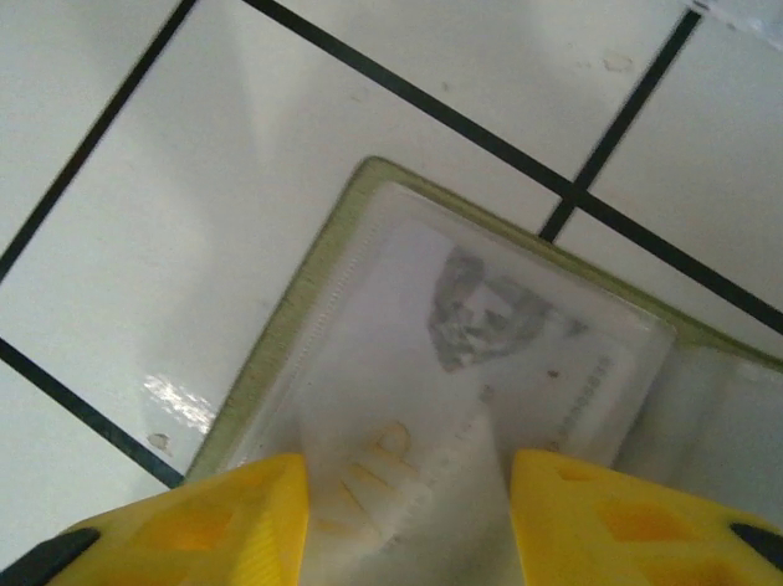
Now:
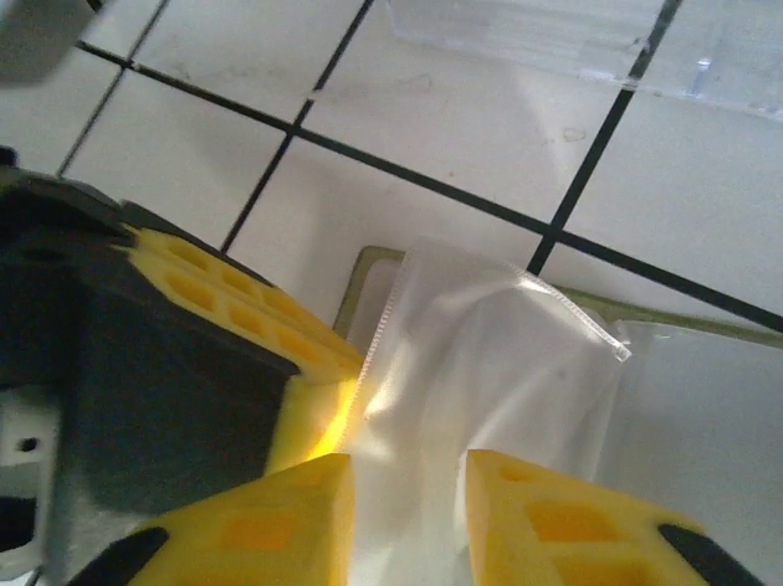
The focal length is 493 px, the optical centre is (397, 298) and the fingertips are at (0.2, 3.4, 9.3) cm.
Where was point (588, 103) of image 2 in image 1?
[642, 19]
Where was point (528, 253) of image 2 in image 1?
[541, 216]
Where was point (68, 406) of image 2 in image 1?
out of view
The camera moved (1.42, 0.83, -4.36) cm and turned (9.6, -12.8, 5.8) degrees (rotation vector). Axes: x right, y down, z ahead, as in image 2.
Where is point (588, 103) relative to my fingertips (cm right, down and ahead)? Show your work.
Match in image 1: (642, 19)
Lens distortion: small
Without the rotation = (642, 19) rotated by (-9.6, 12.8, -5.8) degrees = (740, 61)
Disparity in x = 740 - 588 = 152 px
Pixels from centre = 740 - 397 = 343 px
Depth = (focal length * move right - pixels from centre * move ahead) / disparity = (493 * 1.42 - 343 * (-4.36)) / 152 = (700.06 - (-1495.48)) / 152 = 2195.54 / 152 = 14.4 cm
Right of the camera = (x - centre x) * depth / focal length = (588 - 397) * 14.4 / 493 = 5.6 cm
Down from the camera = (y - centre y) * depth / focal length = (103 - 298) * 14.4 / 493 = -5.7 cm
From the fingertips = (right, down, depth) - fingertips = (5.6, -5.7, 14.4) - (0.2, 3.4, 9.3) = (5.4, -9.1, 5.1) cm
Between the fingers? no
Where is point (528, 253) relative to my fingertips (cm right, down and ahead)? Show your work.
Match in image 1: (541, 216)
Lens distortion: small
Without the rotation = (541, 216) rotated by (-9.6, 12.8, -5.8) degrees = (662, 275)
Disparity in x = 662 - 528 = 134 px
Pixels from centre = 662 - 397 = 265 px
Depth = (focal length * move right - pixels from centre * move ahead) / disparity = (493 * 1.42 - 265 * (-4.36)) / 134 = (700.06 - (-1155.4)) / 134 = 1855.46 / 134 = 13.8 cm
Right of the camera = (x - centre x) * depth / focal length = (528 - 397) * 13.8 / 493 = 3.7 cm
Down from the camera = (y - centre y) * depth / focal length = (253 - 298) * 13.8 / 493 = -1.3 cm
From the fingertips = (right, down, depth) - fingertips = (3.7, -1.3, 13.8) - (0.2, 3.4, 9.3) = (3.5, -4.7, 4.5) cm
Between the fingers? no
